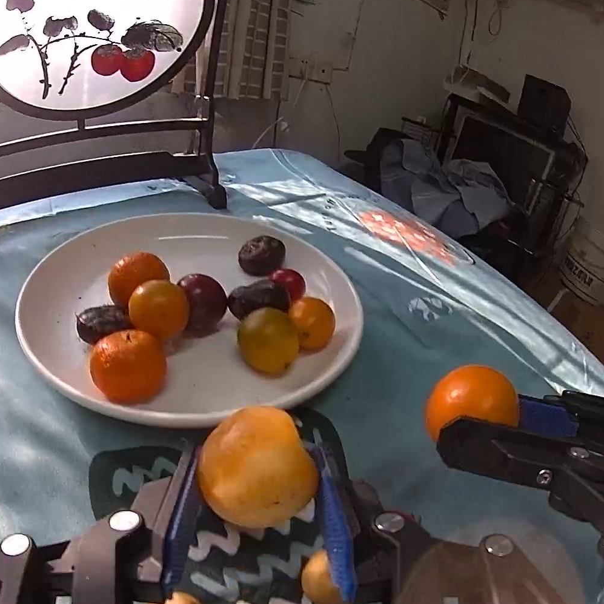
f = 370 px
Any idea how wide the pale orange fruit is (cm)?
3.3
Which is the more distant of the pale orange fruit and the white plate?
white plate
